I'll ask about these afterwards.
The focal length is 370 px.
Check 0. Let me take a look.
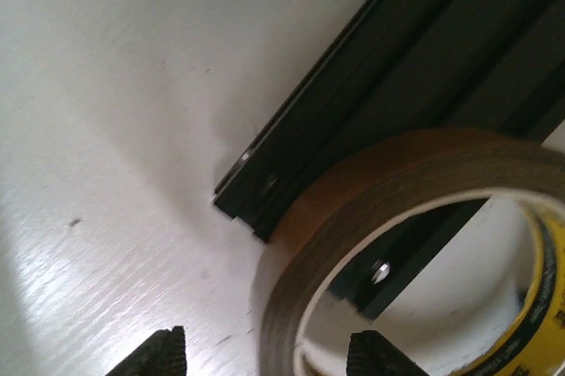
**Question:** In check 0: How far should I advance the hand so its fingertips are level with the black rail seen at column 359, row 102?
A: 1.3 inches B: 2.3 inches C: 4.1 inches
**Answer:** A

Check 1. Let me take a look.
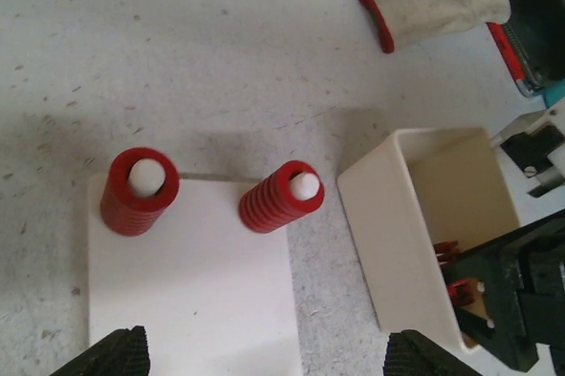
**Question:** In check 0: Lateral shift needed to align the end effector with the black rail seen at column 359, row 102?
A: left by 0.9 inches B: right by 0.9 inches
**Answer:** B

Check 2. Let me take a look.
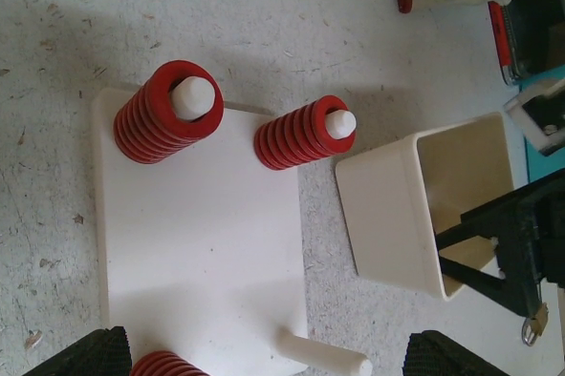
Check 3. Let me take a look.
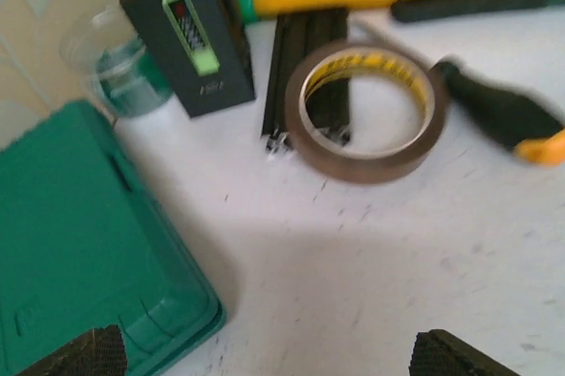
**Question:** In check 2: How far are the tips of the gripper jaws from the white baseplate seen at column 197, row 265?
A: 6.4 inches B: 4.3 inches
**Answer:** B

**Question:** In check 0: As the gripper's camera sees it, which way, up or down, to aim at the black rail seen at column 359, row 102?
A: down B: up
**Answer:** B

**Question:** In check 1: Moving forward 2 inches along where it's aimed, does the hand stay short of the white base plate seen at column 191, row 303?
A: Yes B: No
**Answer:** A

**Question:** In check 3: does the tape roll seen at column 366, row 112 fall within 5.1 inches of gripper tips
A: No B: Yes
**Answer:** A

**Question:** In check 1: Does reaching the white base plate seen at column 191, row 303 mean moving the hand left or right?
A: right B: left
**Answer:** B

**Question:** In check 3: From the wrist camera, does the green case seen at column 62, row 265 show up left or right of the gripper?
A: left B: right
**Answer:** A

